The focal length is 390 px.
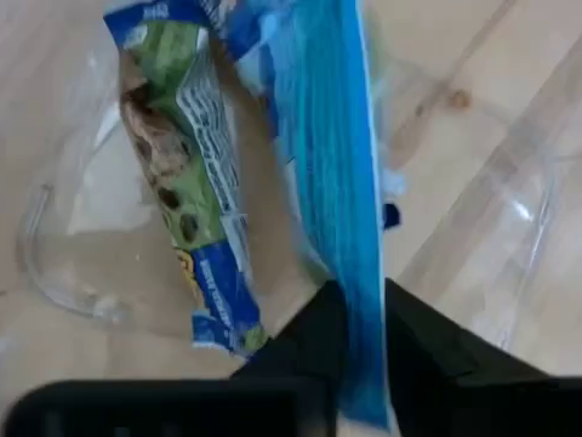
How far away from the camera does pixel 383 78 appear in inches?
6.98

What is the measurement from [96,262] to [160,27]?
0.08 metres

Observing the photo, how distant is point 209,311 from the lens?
0.13 meters

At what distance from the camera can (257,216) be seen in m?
0.16

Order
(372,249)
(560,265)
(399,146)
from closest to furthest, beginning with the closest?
(372,249) < (399,146) < (560,265)

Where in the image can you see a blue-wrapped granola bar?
[335,145]

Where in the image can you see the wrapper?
(361, 273)

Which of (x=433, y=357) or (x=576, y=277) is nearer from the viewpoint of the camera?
(x=433, y=357)

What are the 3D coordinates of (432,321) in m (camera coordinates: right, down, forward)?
(0.028, 0.020, 0.075)

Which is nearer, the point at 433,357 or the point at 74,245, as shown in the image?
the point at 433,357

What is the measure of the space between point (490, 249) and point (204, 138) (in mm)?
159

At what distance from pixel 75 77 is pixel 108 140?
24 mm

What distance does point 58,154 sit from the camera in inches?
5.54

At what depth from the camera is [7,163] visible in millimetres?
138

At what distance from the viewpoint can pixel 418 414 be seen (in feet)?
0.23

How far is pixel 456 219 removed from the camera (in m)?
0.19

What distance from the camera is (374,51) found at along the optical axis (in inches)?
6.86

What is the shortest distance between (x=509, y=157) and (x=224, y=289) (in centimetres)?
16.6

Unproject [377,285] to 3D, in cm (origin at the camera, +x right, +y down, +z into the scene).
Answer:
(1.9, 1.5, 8.5)
